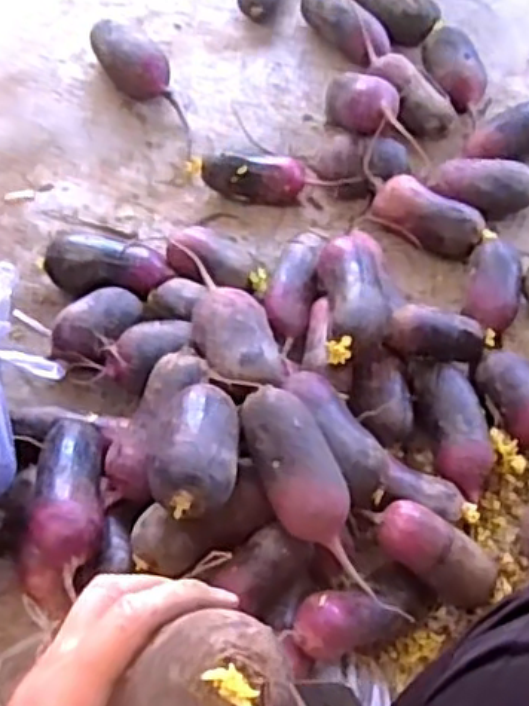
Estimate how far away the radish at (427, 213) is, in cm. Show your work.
Endpoints: (375, 188), (479, 243)
Physical size ~ 12.3 cm
Size in the image = sqrt((479 - 375)**2 + (243 - 188)**2) = 118 px
Focal length ~ 880 px
Depth = focal length * physical size / size in the image = 880 * 12.3 / 118 = 91.7 cm
